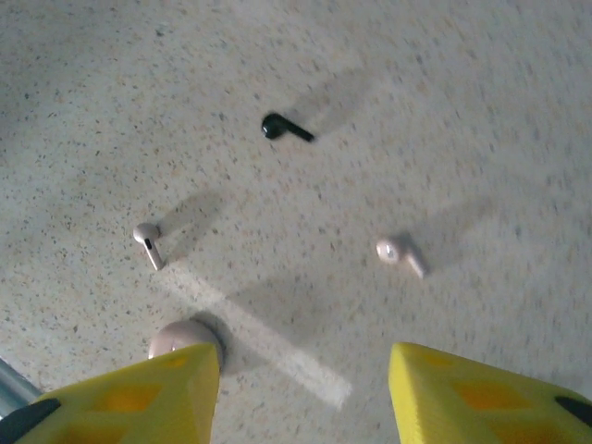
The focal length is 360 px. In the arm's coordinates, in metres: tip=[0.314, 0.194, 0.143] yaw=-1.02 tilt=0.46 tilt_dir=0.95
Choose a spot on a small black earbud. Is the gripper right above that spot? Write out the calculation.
Small black earbud: at (274, 125)
Spot straight below the gripper: (342, 273)
Gap right in the picture ≈ -0.039 m
Gap up in the picture ≈ 0.090 m
Picture right, in the arm's axes = (cos(yaw), sin(yaw)) = (cos(-1.02), sin(-1.02)) = (0.523, -0.852)
Picture up, in the arm's axes = (-sin(yaw), cos(yaw)) = (0.852, 0.523)
Move = gap right × picture right + gap up × picture up = -0.039 × (0.523, -0.852) + 0.090 × (0.852, 0.523) = (0.056, 0.080) m
Target = tip + move = (0.314, 0.194) + (0.056, 0.080) = (0.370, 0.274) m
Length of the move = √(0.056² + 0.080²) = 0.098 m
Lined up (within 0.02 m)? 0.098 ≥ 0.02, so no
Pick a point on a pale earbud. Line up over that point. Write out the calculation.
Pale earbud: at (146, 233)
Spot straight below the gripper: (342, 273)
Gap right in the picture ≈ -0.127 m
Gap up in the picture ≈ 0.025 m
Picture right, in the arm's axes = (cos(yaw), sin(yaw)) = (cos(-1.02), sin(-1.02)) = (0.523, -0.852)
Picture up, in the arm's axes = (-sin(yaw), cos(yaw)) = (0.852, 0.523)
Move = gap right × picture right + gap up × picture up = -0.127 × (0.523, -0.852) + 0.025 × (0.852, 0.523) = (-0.045, 0.121) m
Target = tip + move = (0.314, 0.194) + (-0.045, 0.121) = (0.269, 0.315) m
Length of the move = √((-0.045)² + 0.121²) = 0.129 m
Lined up already (within 0.02 m)? 0.129 ≥ 0.02, so no
